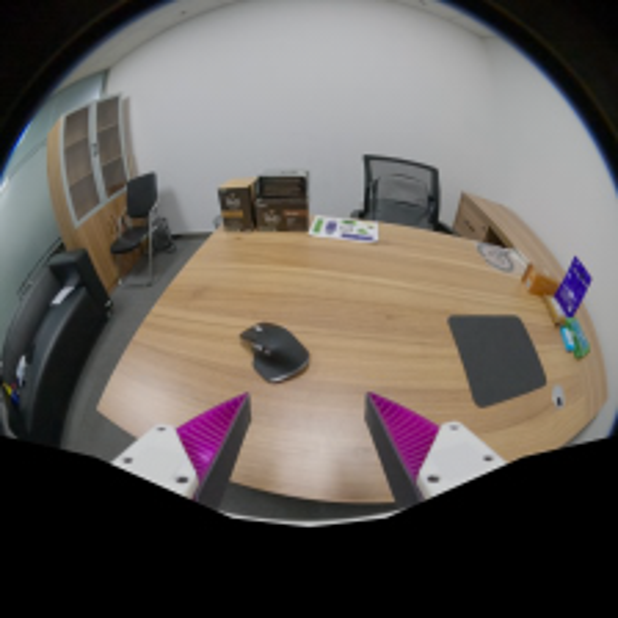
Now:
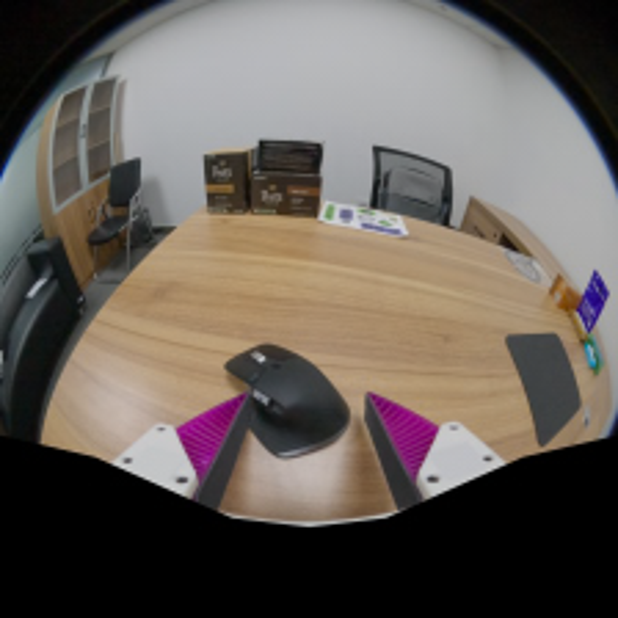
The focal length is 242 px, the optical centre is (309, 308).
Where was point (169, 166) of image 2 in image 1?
[183, 178]
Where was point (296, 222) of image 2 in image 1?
[291, 236]
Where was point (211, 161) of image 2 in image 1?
[223, 193]
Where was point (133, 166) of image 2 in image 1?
[149, 180]
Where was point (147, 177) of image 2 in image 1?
[163, 189]
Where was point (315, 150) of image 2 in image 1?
[301, 181]
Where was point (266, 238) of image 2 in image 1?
[268, 252]
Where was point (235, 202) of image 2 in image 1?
[245, 224]
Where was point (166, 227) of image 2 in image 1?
[185, 234]
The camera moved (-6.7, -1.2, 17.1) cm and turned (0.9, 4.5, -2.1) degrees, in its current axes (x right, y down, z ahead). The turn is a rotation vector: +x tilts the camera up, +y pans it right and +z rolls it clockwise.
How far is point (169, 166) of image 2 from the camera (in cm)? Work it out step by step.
In image 1: (183, 178)
Lens distortion: too large to triangulate
Depth by eye ~ 149.2 cm
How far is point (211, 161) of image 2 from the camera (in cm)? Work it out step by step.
In image 1: (223, 193)
Lens distortion: too large to triangulate
Depth by eye ~ 40.5 cm
